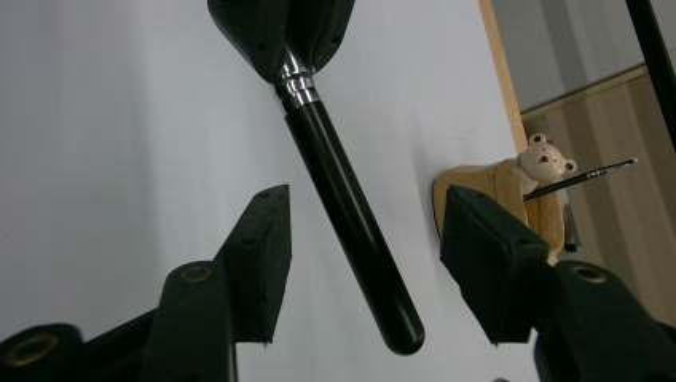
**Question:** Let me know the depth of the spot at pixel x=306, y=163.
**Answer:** 10.0 cm

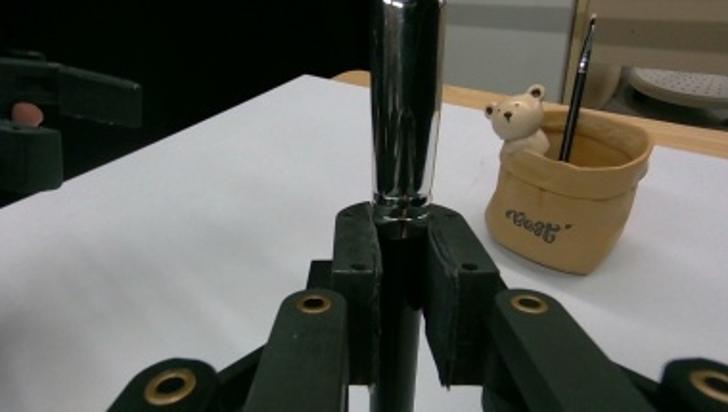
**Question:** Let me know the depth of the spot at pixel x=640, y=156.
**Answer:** 21.3 cm

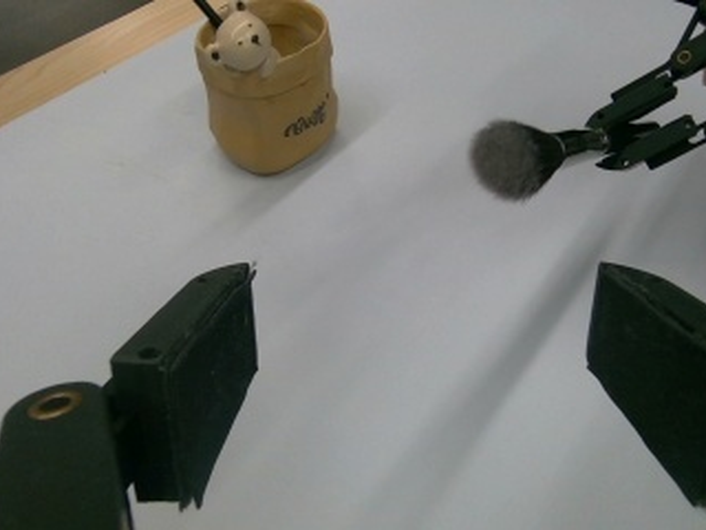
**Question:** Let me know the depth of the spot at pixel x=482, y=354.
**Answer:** 24.6 cm

